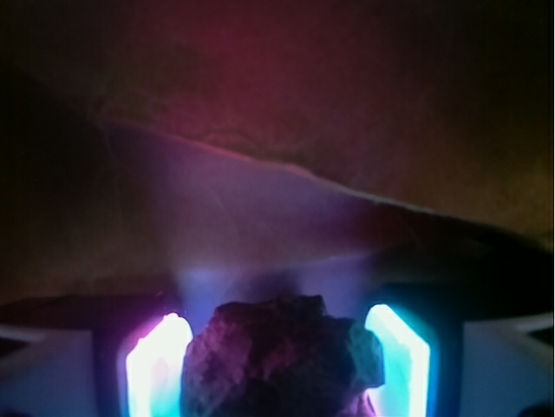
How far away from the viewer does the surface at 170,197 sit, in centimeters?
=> 9.2 centimeters.
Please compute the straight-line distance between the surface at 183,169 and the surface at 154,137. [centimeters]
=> 1.4 centimeters
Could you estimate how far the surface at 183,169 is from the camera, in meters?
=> I'd say 0.093 meters.
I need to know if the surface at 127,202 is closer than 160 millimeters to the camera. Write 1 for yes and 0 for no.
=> 1
